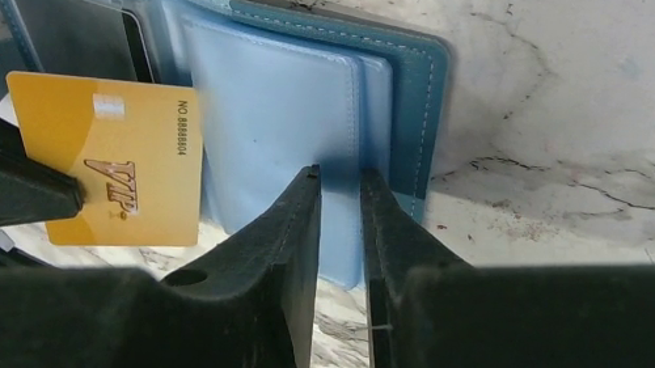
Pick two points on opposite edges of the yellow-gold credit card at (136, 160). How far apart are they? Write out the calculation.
Actual size ~ 5.4 cm
Edges: (31, 158), (201, 162)
Apparent size = sqrt((201 - 31)**2 + (162 - 158)**2) = 170 px
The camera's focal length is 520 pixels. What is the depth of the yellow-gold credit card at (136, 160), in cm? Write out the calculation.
Depth = focal length * actual size / apparent size = 520 * 5.4 / 170 = 16.5 cm
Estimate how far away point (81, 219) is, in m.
0.185
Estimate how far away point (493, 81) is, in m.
0.121
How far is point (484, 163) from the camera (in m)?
0.137
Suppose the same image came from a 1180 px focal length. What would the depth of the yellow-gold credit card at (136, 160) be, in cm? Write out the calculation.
Depth = focal length * actual size / apparent size = 1180 * 5.4 / 170 = 37.5 cm
